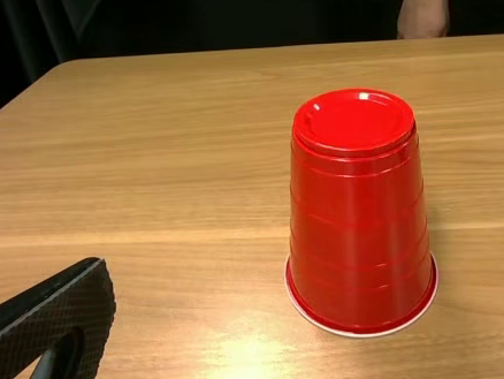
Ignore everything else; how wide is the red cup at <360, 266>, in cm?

roughly 7.1 cm

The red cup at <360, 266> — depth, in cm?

It's about 23.0 cm away.

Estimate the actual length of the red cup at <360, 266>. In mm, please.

I'd put the red cup at <360, 266> at 136 mm.

